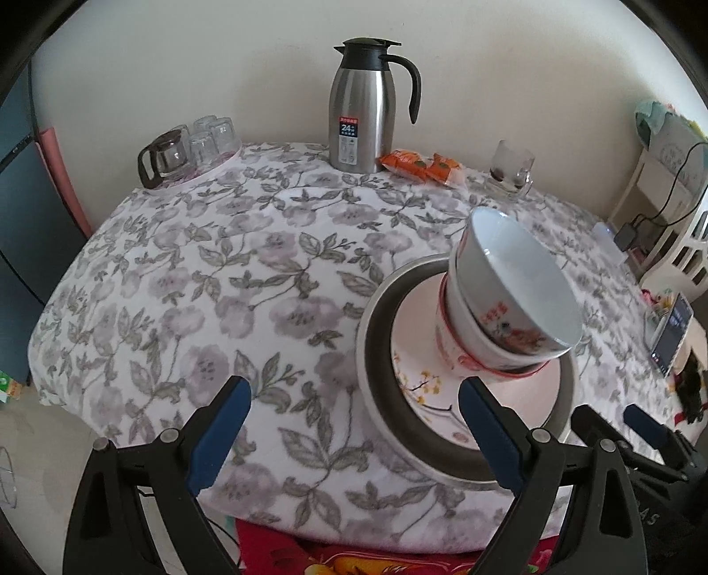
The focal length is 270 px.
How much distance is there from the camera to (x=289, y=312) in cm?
30.6

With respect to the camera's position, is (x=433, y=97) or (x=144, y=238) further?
(x=433, y=97)

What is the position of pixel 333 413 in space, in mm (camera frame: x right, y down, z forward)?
(-19, 104, 245)

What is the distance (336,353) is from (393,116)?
44.4 centimetres

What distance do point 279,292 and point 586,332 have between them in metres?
0.448

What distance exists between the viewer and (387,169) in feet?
1.658

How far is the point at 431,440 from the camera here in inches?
7.01

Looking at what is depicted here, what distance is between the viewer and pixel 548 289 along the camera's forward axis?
0.589 feet

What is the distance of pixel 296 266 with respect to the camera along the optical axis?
1.135ft

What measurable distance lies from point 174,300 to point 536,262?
1.352 ft

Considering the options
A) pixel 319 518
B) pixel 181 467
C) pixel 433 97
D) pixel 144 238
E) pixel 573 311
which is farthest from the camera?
pixel 433 97

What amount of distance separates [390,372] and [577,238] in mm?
554

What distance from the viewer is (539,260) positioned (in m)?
0.186

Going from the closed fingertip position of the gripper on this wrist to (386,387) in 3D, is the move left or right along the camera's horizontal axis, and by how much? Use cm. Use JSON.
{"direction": "right", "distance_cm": 2.6}

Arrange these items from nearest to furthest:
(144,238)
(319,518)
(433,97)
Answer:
(319,518)
(144,238)
(433,97)

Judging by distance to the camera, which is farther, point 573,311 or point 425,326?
point 425,326

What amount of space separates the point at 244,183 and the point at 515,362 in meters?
0.528

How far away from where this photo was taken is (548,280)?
18.2 cm

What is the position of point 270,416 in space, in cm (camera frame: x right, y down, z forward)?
(-8.0, 10.9, 23.9)

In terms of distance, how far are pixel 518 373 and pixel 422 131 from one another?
0.587m

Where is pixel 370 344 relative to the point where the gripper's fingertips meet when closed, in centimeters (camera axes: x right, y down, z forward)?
(1.5, -0.2, 8.9)

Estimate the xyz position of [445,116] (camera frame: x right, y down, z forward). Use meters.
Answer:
(0.212, -0.431, 0.487)

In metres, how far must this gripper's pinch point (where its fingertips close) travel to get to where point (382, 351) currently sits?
0.089

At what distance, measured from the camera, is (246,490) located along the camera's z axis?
0.632 ft

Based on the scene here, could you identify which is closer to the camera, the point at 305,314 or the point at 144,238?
the point at 305,314

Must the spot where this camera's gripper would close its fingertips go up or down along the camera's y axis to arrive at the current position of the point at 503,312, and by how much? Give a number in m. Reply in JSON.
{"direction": "up", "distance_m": 0.030}

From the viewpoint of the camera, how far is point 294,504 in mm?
189
